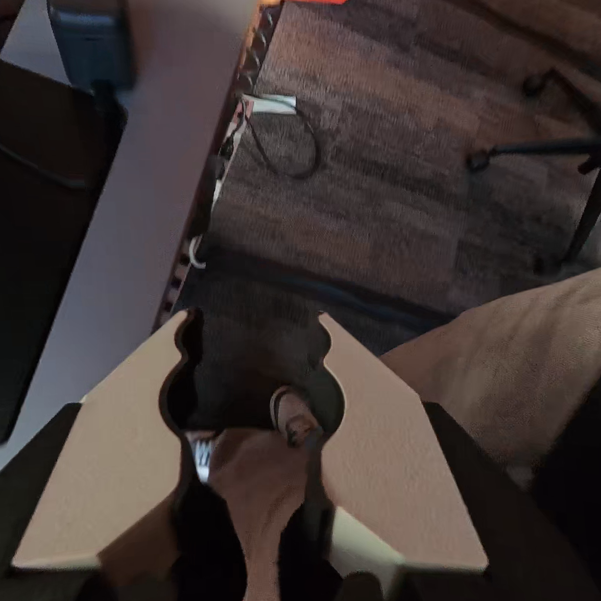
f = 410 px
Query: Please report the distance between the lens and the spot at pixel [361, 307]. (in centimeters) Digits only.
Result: 118.2
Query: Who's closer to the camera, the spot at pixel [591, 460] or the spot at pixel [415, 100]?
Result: spot at pixel [591, 460]
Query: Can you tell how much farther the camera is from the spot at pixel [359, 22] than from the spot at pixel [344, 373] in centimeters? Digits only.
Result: 135.8
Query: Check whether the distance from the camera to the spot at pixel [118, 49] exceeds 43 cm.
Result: no
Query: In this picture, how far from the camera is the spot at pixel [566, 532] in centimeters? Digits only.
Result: 17.8
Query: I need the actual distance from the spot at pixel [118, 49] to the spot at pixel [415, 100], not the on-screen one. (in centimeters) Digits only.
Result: 131.9
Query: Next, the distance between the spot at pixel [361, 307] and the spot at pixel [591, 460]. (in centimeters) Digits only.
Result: 99.8
